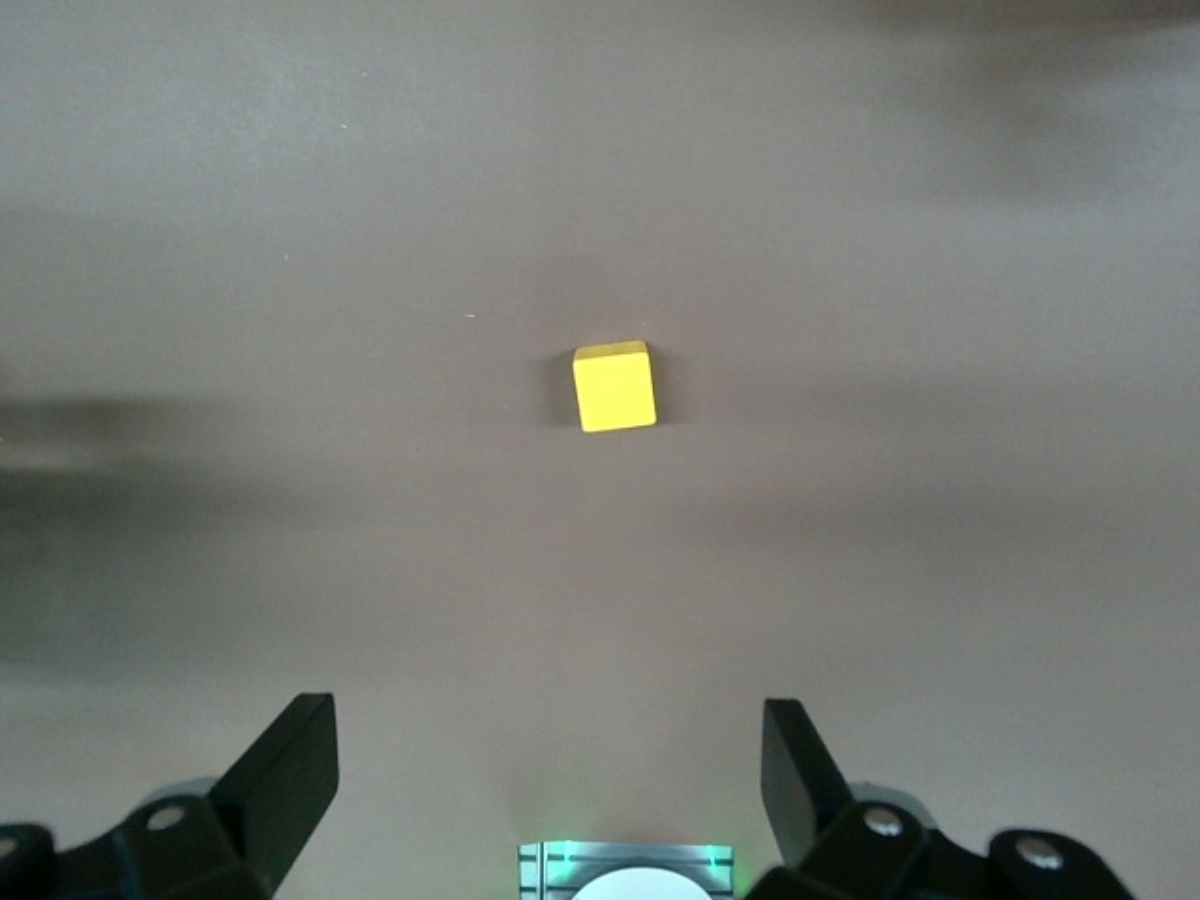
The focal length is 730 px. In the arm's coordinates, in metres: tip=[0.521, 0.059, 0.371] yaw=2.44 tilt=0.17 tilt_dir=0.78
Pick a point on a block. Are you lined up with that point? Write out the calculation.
Block: pixel (614, 389)
Going straight down, the gripper lands at: (590, 403)
Offset right in the picture ~ 0.016 m
Offset up in the picture ~ 0.009 m
Picture right, in the arm's axes = (cos(yaw), sin(yaw)) = (cos(2.44), sin(2.44)) = (-0.764, 0.645)
Picture up, in the arm's axes = (-sin(yaw), cos(yaw)) = (-0.645, -0.764)
Move = offset right * picture right + offset up * picture up = 0.016 * (-0.764, 0.645) + 0.009 * (-0.645, -0.764) = (-0.018, 0.003) m
Target = tip + move = (0.521, 0.059) + (-0.018, 0.003) = (0.503, 0.062) m
Length of the move = sqrt((-0.018)**2 + 0.003**2) = 0.018 m
Lined up (within 0.02 m)? 0.018 < 0.02, so yes
